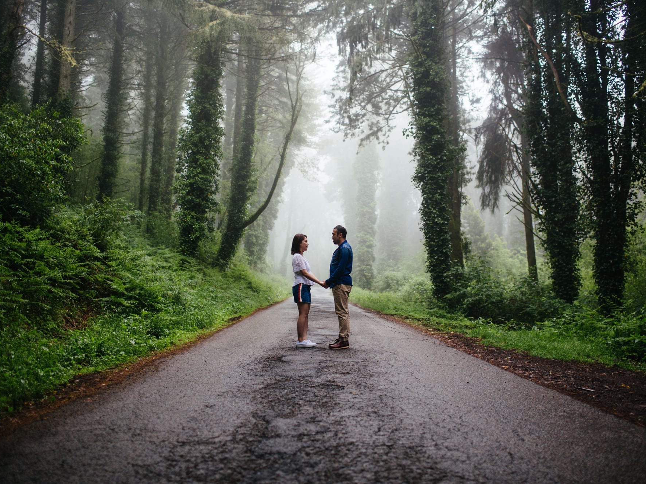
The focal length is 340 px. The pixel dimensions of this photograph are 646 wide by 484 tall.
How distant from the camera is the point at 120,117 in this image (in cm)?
1886

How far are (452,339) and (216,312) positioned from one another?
6.17 meters

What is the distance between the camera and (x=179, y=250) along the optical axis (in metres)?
14.3

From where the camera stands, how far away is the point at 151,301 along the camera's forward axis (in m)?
7.72

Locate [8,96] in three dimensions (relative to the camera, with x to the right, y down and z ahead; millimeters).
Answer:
(-11163, -5197, 12644)

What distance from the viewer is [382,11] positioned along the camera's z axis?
14426 millimetres

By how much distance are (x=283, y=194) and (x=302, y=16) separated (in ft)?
159

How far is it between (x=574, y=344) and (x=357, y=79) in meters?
15.2

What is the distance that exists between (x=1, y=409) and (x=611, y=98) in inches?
595

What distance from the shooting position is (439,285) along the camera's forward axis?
1284cm

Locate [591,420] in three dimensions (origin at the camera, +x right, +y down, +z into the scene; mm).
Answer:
(2344, 1558, 2916)

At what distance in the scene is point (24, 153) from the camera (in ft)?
25.2

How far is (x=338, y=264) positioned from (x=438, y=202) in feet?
26.8

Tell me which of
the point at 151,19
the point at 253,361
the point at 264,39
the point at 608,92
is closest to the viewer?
the point at 253,361

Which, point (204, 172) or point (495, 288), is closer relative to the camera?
point (495, 288)

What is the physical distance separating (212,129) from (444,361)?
1328cm

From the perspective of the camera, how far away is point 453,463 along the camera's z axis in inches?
84.7

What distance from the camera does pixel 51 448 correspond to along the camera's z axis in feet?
7.67

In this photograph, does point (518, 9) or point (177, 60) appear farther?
point (177, 60)

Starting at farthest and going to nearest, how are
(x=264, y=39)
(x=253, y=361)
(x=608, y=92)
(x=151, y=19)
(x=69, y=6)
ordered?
(x=151, y=19), (x=264, y=39), (x=69, y=6), (x=608, y=92), (x=253, y=361)

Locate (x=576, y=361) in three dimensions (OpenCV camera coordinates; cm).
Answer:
(408, 192, 538)

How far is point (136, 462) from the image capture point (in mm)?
2162

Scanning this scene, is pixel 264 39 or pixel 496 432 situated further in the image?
pixel 264 39
